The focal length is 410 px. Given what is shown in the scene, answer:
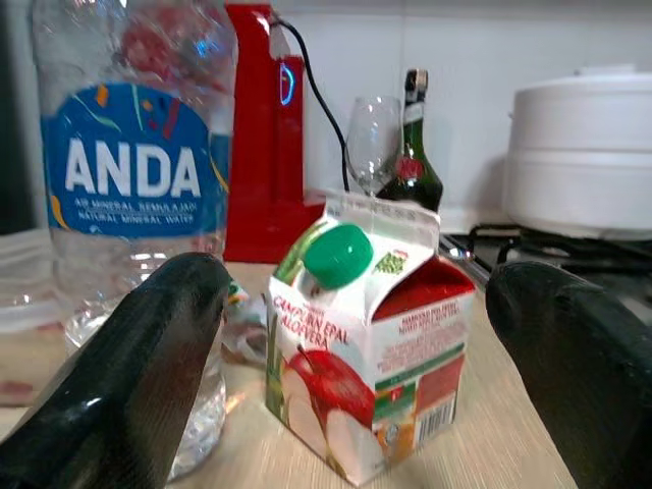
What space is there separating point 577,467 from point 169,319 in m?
0.08

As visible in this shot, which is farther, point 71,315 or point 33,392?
point 33,392

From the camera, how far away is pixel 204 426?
160mm

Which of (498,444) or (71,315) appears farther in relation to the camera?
(498,444)

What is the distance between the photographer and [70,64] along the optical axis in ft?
0.38

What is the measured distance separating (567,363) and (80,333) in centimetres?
14.7

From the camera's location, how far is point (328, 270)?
0.17 m

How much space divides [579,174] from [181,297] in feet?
1.55

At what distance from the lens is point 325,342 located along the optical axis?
0.16 metres

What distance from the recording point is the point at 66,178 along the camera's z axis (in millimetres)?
119

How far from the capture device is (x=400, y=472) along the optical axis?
0.17 metres

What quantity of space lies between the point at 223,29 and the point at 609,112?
431mm

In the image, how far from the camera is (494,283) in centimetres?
9.7

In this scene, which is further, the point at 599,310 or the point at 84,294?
the point at 84,294

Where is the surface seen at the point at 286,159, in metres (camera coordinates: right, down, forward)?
(-0.047, -0.089, 0.475)

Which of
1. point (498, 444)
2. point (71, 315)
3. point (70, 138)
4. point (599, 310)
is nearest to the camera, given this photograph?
point (599, 310)

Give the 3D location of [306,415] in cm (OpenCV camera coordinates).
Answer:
(-0.9, 7.6, 17.4)

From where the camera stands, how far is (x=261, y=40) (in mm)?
419

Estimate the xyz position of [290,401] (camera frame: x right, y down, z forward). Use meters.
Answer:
(-0.016, 0.074, 0.181)

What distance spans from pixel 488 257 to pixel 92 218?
44.0 centimetres

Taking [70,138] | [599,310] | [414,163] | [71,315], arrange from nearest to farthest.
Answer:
[599,310] → [70,138] → [71,315] → [414,163]

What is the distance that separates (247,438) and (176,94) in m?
0.15

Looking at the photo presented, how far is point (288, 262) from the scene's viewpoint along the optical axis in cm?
18.9
